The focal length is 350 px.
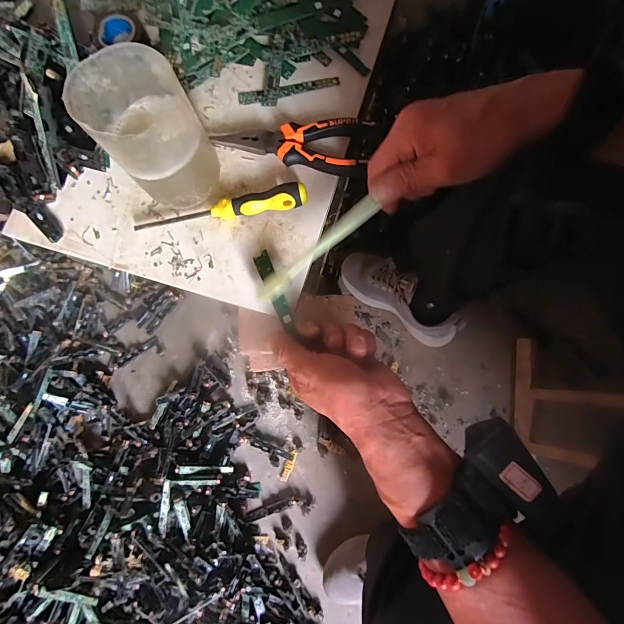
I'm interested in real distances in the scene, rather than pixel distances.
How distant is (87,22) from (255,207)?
308mm

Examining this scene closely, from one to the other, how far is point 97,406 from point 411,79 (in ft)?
2.964

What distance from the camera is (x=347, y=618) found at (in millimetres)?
634

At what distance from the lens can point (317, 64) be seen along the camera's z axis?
35.1cm

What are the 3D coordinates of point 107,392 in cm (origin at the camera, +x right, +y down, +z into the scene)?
(-41.9, 16.4, 72.2)

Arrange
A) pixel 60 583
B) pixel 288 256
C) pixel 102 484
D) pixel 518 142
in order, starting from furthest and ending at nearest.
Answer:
pixel 102 484 → pixel 60 583 → pixel 288 256 → pixel 518 142

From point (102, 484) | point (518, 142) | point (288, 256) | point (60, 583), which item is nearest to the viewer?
point (518, 142)

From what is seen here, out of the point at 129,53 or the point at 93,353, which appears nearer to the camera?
the point at 129,53

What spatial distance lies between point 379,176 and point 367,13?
0.211 metres

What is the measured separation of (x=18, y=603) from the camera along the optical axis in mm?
595

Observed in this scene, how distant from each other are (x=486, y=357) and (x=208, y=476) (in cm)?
57.4

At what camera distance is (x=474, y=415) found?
0.685 m

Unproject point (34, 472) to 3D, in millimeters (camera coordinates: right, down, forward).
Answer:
(-523, 302, 665)

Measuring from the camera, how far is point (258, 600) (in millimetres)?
598

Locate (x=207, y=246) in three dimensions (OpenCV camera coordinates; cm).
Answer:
(-9.6, -6.0, 32.3)

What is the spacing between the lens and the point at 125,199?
33.6 cm

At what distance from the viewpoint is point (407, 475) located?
22.4cm

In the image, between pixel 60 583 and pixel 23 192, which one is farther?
pixel 60 583

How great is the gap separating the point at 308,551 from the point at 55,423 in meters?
0.546

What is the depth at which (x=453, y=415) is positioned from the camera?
0.689m

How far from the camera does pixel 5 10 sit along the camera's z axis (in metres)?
0.846

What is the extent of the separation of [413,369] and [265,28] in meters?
0.591

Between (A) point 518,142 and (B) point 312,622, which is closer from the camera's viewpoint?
(A) point 518,142
